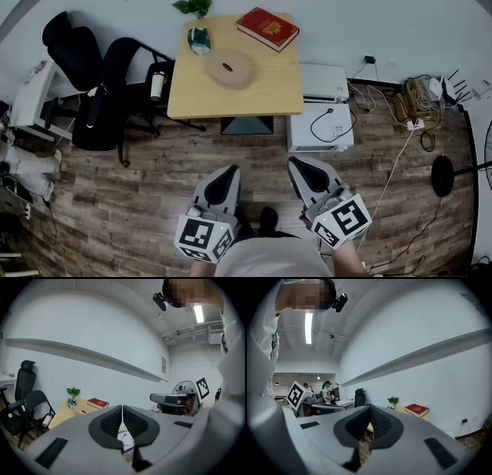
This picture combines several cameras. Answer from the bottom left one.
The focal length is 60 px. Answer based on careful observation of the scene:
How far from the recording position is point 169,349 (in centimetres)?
222.0

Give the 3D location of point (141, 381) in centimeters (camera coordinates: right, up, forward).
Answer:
(48.2, -10.7, 143.0)

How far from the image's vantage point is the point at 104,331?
780 millimetres

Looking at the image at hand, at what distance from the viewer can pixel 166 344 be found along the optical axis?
210.0 cm

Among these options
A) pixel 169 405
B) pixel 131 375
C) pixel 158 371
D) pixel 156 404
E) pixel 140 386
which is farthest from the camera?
pixel 156 404

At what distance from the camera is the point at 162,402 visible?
13.9cm

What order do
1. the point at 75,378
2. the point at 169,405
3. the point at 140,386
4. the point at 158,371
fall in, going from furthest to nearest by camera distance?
1. the point at 158,371
2. the point at 140,386
3. the point at 75,378
4. the point at 169,405

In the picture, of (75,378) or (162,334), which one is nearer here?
(75,378)

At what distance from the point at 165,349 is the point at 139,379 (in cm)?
195.5

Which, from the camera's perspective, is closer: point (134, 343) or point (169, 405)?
point (169, 405)

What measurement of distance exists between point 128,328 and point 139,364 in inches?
33.07

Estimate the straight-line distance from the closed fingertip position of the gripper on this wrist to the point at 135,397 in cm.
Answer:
135.0

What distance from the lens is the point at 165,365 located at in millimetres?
1946

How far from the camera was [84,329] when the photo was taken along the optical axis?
0.623m

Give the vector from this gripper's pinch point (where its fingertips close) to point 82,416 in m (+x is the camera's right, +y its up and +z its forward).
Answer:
(-0.063, -0.001, -0.049)

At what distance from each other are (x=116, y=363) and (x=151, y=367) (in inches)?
35.16

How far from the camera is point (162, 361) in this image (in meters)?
1.832

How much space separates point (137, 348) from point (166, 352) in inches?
78.38

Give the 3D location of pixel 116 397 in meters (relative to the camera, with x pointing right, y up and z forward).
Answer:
(-0.110, -0.409, 1.103)

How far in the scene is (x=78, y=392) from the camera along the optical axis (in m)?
0.758

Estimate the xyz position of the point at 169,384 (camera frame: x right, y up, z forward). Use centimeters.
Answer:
(216.0, -33.1, 220.7)

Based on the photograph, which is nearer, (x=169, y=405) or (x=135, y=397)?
(x=169, y=405)

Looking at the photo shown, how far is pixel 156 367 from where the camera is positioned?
1.523 m

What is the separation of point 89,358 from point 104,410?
971 mm

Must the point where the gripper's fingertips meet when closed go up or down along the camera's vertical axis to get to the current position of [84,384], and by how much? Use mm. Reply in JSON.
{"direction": "down", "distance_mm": 55}

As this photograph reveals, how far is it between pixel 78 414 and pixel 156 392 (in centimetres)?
217.9

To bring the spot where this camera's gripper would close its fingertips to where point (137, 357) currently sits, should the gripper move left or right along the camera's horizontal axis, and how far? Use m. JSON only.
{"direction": "right", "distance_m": 0.283}
